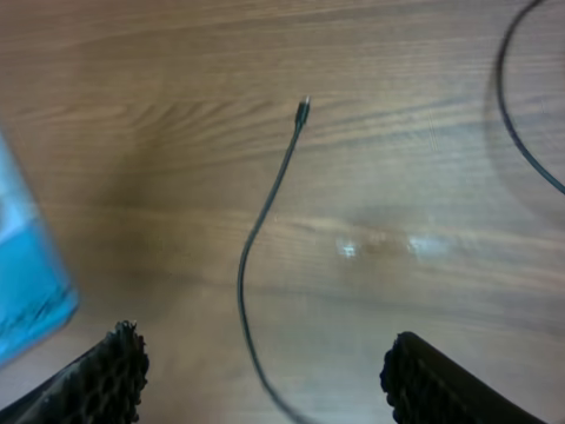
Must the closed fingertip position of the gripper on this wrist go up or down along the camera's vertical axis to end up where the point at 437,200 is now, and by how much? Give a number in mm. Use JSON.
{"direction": "up", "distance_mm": 45}

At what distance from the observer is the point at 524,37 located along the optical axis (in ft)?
1.115

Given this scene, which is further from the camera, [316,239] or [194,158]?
[194,158]

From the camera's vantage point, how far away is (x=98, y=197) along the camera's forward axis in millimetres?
459

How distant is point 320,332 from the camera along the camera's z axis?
38.0 cm

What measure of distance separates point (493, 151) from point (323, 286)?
200 millimetres

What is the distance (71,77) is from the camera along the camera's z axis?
47.8 cm

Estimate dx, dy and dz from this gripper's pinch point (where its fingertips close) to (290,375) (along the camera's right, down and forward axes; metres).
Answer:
(0.010, 0.130, 0.292)

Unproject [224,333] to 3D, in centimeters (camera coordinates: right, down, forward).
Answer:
(-6.2, 13.0, 40.7)

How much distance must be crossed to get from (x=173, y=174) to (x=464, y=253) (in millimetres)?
310

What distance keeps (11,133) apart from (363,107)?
1.517 feet

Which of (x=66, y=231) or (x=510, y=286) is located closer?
(x=510, y=286)

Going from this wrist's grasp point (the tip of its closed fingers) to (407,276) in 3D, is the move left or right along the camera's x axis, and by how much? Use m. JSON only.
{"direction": "right", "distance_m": 0.119}

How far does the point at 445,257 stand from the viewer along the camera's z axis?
0.351 meters

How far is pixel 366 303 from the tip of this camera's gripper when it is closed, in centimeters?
29.1

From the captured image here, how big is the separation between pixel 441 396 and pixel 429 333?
309 millimetres

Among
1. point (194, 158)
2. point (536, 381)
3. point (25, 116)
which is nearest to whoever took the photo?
point (536, 381)

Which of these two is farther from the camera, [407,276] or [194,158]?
[194,158]

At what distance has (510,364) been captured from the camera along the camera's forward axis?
1.095ft

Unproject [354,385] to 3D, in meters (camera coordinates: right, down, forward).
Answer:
(0.070, 0.167, 0.369)

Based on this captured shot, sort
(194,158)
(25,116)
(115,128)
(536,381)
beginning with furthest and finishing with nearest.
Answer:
1. (25,116)
2. (115,128)
3. (194,158)
4. (536,381)

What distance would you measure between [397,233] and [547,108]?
16.7cm

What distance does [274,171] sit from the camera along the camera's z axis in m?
0.398

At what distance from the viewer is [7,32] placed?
512 millimetres

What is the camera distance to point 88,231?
46.0cm

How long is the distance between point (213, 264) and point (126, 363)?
335 mm

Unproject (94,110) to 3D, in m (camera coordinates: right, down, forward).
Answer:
(-0.233, -0.126, 0.466)
